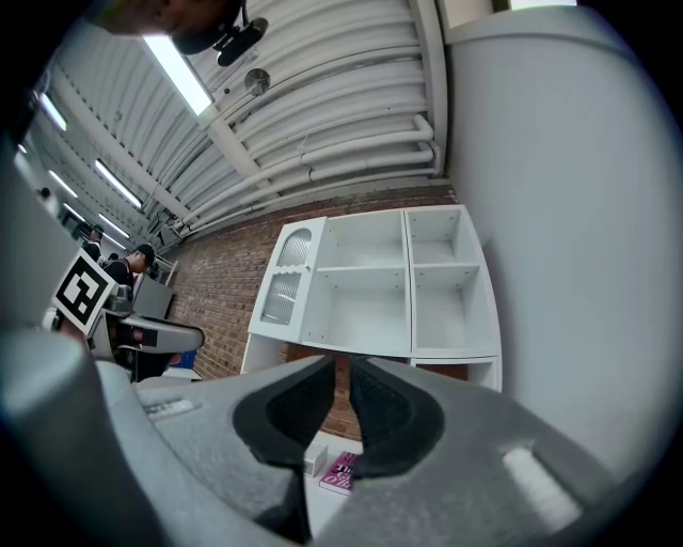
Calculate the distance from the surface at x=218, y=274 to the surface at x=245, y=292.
0.64 metres.
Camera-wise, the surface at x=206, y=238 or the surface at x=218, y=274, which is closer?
The surface at x=218, y=274.
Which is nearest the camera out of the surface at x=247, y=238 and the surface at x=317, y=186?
The surface at x=317, y=186.
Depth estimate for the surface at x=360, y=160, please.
1.12 metres.
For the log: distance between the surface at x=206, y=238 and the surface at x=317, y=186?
2.14 metres.
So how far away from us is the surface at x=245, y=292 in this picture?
1.26 metres.
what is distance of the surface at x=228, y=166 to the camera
1.52 metres.
